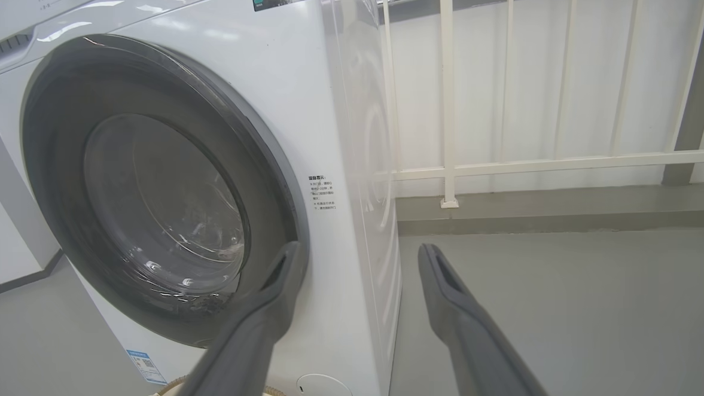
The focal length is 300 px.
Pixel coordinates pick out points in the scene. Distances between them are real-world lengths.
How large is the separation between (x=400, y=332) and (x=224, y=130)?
0.649 metres

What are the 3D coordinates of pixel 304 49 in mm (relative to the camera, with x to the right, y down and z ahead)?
(-50, -154, 321)

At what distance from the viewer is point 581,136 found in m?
1.118

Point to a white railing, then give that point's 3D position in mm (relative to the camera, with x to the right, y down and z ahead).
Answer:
[445, 97], at (355, -379, 1149)

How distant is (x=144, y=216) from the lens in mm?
530

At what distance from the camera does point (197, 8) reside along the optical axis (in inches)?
13.02

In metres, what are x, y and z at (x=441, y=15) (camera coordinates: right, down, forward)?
(0.315, -0.645, 1.089)

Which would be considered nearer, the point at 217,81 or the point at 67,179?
the point at 217,81

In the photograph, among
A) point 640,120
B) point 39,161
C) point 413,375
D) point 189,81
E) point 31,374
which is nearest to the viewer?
point 189,81

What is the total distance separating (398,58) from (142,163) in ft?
3.303

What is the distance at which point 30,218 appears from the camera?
4.623 ft

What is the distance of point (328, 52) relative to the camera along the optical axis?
32.1cm

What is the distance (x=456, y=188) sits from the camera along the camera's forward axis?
1346mm

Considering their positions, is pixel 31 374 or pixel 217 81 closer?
pixel 217 81

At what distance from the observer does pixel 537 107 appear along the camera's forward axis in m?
1.127

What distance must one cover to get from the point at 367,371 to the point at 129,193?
520 millimetres

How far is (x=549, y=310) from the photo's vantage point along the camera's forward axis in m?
0.732

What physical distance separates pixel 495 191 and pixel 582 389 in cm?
91.4
